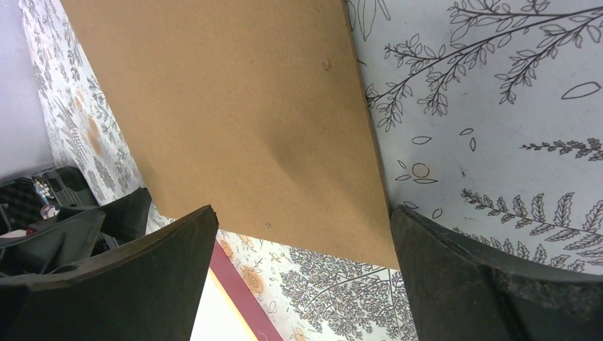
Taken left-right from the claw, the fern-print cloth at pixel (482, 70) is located 6.2cm to the right.
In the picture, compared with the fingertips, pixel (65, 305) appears lower.
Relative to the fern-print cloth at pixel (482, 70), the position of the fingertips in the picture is lower.
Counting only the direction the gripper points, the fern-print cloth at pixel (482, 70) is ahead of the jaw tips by 1.3cm.
